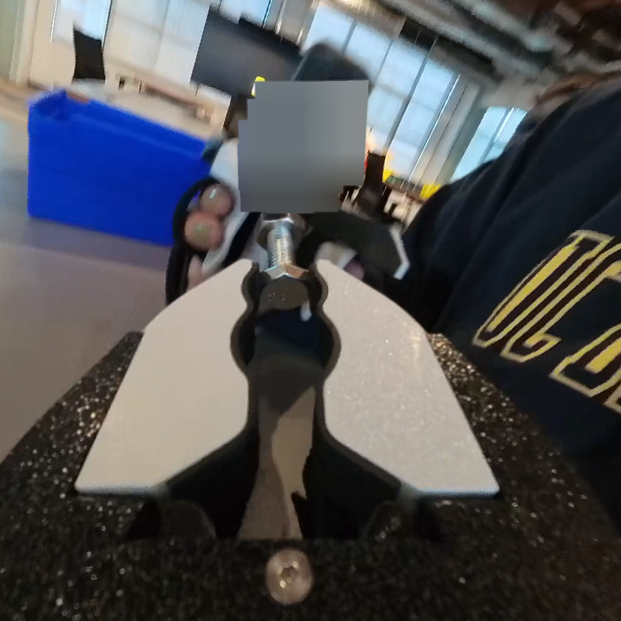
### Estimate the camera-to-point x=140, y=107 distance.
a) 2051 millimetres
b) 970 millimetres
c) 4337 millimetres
a

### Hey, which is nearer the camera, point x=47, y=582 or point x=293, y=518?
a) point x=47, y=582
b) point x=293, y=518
a

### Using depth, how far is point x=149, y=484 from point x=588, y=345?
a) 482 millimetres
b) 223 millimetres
b

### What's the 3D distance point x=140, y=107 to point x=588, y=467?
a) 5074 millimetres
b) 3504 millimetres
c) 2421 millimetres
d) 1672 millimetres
c

